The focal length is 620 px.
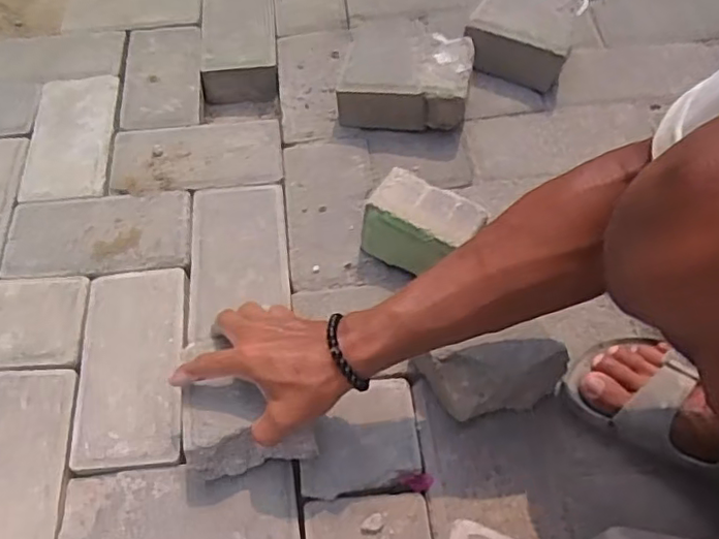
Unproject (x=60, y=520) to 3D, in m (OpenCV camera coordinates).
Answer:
(-0.256, 0.217, 0.502)

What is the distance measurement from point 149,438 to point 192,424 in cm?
7.1

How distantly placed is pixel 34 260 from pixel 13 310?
0.221 ft

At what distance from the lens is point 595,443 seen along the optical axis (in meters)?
0.558

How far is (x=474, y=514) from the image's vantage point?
1.737ft

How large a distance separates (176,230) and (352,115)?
24.4cm

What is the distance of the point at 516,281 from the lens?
1.430 feet

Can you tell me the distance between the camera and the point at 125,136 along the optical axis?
72.7cm

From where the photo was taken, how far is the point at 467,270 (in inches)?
17.47

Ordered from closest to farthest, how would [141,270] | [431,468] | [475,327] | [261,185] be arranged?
[475,327], [431,468], [141,270], [261,185]

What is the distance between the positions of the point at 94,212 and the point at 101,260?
0.063 m

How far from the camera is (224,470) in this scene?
0.516 metres

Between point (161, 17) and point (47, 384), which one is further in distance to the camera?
point (161, 17)

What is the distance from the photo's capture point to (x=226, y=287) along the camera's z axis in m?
0.616

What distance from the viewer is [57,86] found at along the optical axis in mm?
755

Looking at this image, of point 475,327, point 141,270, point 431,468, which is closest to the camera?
point 475,327

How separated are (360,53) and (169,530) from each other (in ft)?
1.814

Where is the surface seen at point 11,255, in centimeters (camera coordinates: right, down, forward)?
(-37.4, -1.5, 62.2)

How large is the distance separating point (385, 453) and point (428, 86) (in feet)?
1.283

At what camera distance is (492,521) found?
1.732 feet

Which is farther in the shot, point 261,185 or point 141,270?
point 261,185

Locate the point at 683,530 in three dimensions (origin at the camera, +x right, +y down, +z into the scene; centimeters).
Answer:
(24.6, 20.2, 52.6)
